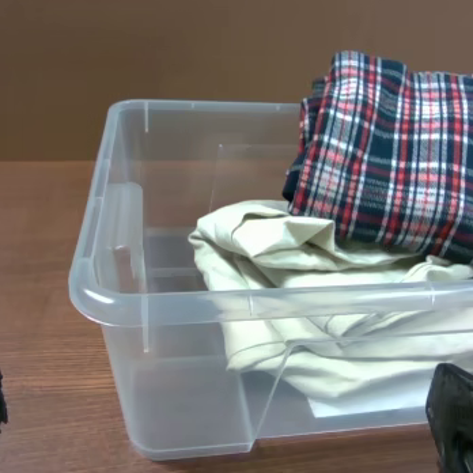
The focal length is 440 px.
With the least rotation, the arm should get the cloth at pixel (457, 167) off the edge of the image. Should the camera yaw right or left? left
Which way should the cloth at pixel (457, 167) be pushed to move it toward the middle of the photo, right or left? left
